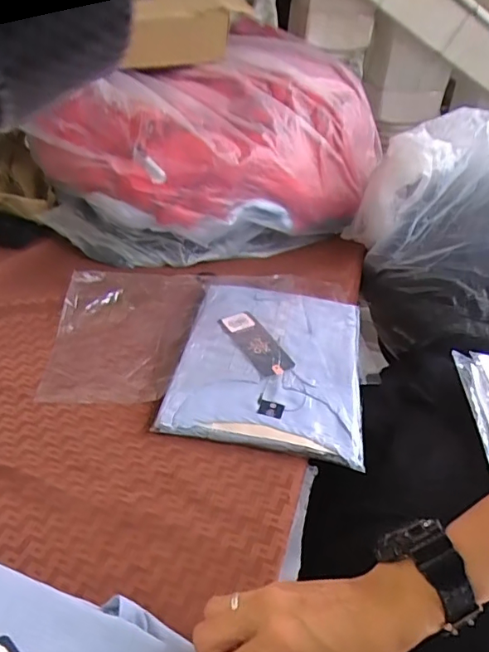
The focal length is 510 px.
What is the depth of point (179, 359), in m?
0.62
